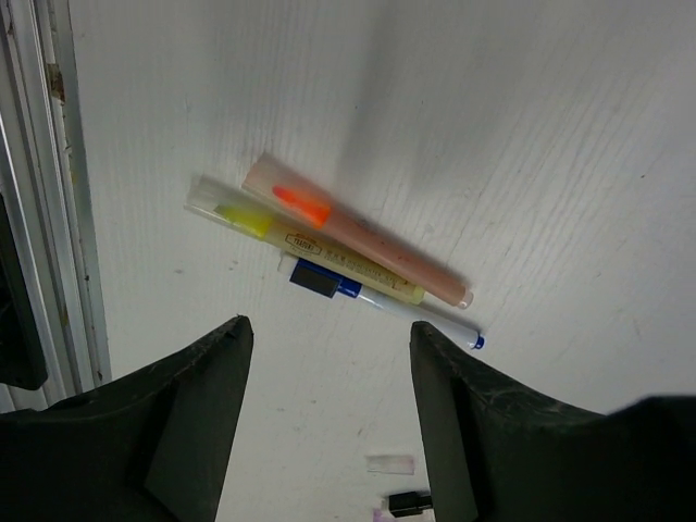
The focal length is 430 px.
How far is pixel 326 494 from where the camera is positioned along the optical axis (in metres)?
0.370

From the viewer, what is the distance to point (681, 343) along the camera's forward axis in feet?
0.706

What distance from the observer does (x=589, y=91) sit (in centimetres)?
15.2

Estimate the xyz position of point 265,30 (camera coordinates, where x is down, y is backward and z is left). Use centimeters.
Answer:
(-8.5, -15.4, 2.7)

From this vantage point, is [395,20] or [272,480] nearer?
[395,20]

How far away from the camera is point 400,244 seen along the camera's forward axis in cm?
20.0

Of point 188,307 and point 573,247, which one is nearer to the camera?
point 573,247

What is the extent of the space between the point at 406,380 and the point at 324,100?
172mm

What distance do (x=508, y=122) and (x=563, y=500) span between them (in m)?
0.145

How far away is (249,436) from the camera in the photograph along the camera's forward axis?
328 millimetres

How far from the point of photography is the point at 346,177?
18.5 centimetres

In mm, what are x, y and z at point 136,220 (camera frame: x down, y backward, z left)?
(-23, -216, 104)

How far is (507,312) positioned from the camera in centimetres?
21.8

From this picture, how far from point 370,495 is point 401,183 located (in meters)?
0.290

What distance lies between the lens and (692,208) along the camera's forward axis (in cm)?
17.2

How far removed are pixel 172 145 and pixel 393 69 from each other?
0.330ft

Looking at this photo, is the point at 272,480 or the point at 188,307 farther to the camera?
the point at 272,480
